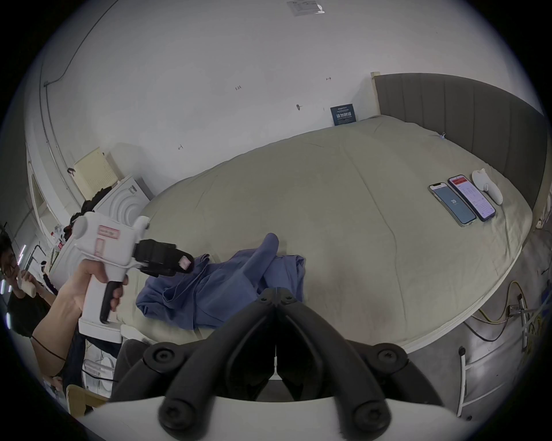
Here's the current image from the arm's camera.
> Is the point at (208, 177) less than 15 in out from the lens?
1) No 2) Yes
1) No
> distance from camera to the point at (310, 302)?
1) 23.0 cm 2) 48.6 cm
1) 23.0 cm
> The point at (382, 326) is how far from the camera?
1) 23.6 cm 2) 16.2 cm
2) 16.2 cm
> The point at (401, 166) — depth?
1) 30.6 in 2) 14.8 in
2) 14.8 in
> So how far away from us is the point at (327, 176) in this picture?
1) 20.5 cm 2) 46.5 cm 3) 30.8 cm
2) 46.5 cm
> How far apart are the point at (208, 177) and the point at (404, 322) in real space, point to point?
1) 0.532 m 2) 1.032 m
2) 1.032 m
